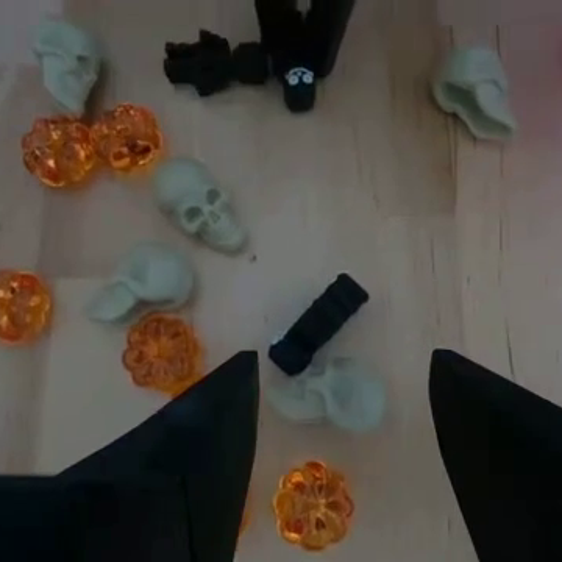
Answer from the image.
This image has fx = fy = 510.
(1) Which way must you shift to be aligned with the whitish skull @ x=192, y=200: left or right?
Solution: left
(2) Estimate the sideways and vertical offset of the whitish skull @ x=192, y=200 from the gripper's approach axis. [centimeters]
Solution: left 4.2cm, up 2.4cm
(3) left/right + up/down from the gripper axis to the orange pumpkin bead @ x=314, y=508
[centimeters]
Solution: left 0.5cm, down 5.3cm
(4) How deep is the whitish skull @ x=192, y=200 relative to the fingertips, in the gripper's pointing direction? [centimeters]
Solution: 5.8cm
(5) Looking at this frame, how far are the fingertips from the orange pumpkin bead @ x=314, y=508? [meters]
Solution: 0.056m
